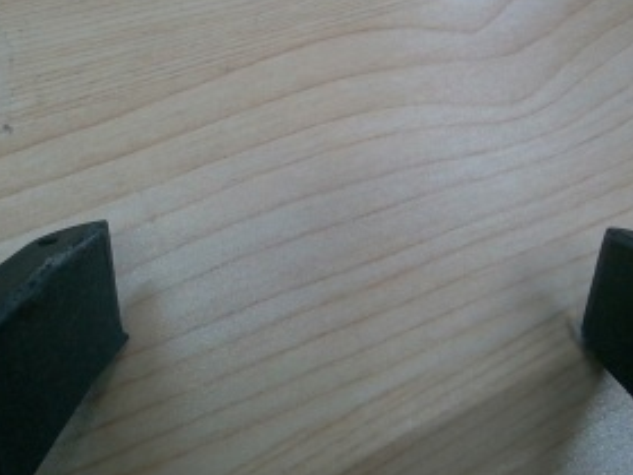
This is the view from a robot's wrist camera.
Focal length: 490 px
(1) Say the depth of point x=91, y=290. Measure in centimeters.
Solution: 7.7
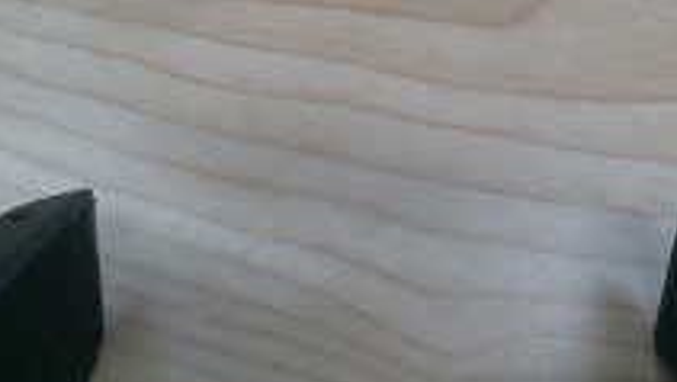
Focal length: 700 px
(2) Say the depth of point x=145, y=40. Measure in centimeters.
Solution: 12.7
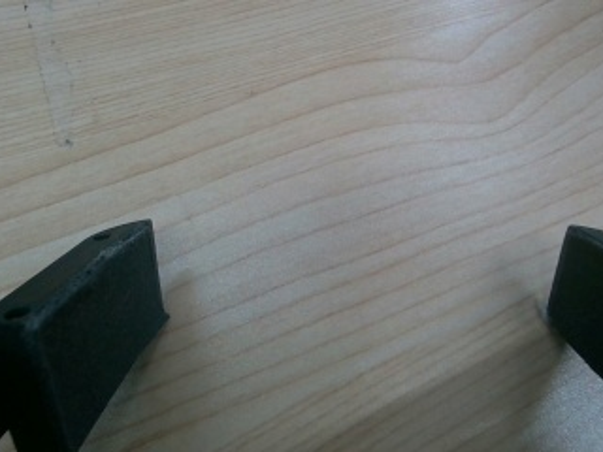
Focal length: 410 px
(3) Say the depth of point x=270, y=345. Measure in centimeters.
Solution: 9.8
